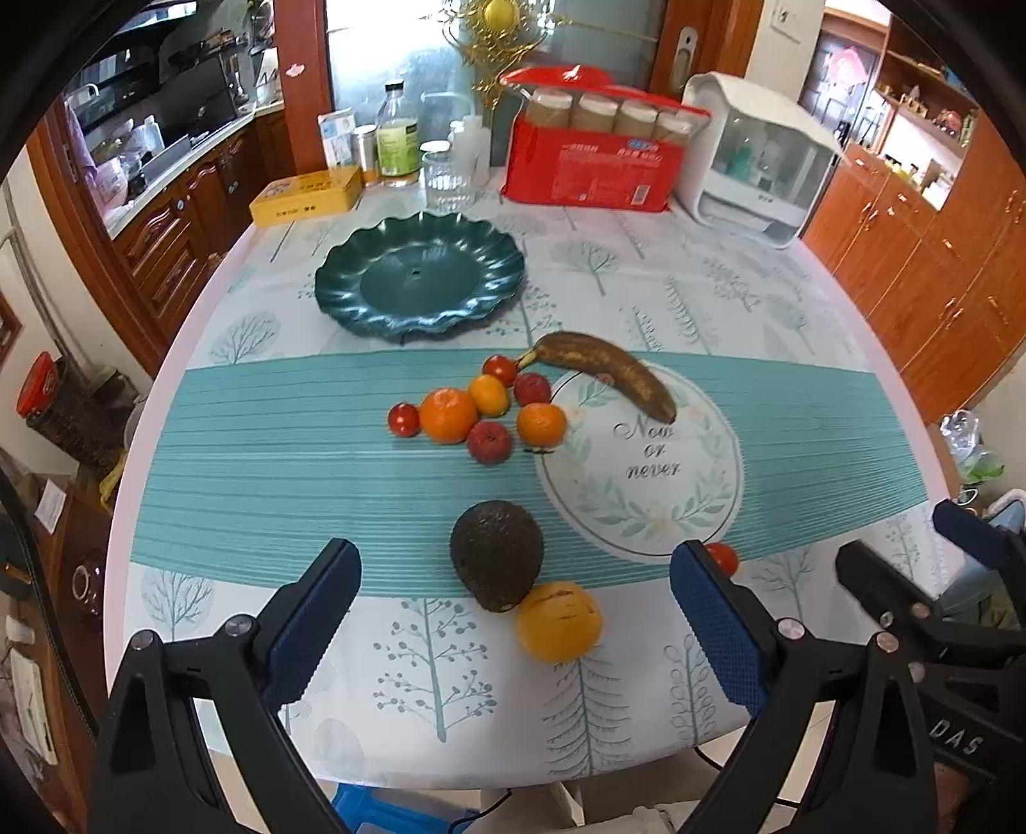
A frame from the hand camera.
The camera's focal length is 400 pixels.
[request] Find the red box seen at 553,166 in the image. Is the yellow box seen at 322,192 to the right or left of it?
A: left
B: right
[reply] A: left
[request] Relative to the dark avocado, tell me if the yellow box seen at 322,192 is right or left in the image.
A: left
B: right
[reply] A: left
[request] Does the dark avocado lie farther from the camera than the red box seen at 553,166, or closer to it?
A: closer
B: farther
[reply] A: closer
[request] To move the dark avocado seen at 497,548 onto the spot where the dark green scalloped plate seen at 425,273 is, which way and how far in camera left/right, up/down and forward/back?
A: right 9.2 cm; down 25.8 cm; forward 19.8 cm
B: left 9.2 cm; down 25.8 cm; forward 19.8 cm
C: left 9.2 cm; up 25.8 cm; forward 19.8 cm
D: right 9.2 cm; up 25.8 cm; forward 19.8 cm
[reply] C: left 9.2 cm; up 25.8 cm; forward 19.8 cm
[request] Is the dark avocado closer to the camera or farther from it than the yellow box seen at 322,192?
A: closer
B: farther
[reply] A: closer
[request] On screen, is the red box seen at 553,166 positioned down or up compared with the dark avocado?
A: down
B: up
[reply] B: up
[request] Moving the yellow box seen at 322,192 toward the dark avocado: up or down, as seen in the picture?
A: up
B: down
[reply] B: down
